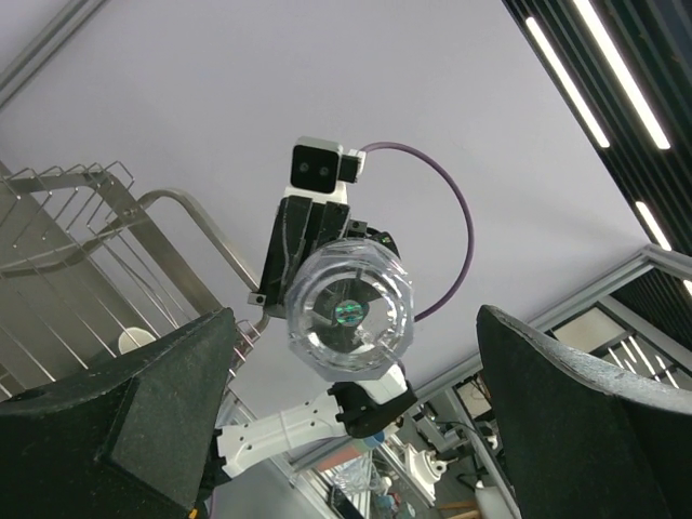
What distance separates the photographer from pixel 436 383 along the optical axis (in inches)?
35.75

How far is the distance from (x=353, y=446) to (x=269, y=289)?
787 mm

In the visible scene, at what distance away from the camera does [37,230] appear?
79.9 centimetres

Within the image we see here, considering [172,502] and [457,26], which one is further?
[457,26]

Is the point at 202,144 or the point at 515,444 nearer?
the point at 515,444

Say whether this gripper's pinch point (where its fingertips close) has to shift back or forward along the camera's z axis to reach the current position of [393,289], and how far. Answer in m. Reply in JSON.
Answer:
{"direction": "forward", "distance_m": 0.056}

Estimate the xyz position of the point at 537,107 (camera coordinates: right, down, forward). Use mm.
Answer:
(341, -279, 767)

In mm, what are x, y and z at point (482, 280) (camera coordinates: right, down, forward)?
(267, 41, 859)

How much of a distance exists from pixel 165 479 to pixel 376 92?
2.594 feet

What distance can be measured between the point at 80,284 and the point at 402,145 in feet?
2.191

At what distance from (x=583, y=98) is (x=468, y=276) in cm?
311.2

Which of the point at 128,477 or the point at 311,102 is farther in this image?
the point at 311,102

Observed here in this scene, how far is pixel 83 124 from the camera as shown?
0.859 metres

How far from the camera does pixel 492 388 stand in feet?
0.426

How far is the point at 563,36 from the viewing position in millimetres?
2847

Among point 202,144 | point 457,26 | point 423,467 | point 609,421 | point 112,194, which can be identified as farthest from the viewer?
point 423,467

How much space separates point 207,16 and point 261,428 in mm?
745

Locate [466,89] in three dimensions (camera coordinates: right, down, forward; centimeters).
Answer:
(21.1, -31.5, 77.3)

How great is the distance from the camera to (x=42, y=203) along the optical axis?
84.8 centimetres

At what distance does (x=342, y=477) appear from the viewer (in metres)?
1.143

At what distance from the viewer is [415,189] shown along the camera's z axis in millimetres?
828

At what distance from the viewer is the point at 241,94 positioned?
2.677 ft

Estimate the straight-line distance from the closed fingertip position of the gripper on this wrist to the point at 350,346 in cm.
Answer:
6.3

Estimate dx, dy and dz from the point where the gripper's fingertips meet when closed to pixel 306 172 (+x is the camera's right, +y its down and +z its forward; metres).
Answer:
(-0.040, -0.096, 0.222)

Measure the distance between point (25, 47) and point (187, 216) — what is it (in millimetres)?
428

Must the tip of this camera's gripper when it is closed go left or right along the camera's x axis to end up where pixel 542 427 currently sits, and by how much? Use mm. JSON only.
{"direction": "right", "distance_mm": 42}

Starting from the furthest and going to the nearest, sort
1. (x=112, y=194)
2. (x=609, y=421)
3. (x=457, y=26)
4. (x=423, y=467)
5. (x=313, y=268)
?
1. (x=423, y=467)
2. (x=457, y=26)
3. (x=112, y=194)
4. (x=313, y=268)
5. (x=609, y=421)
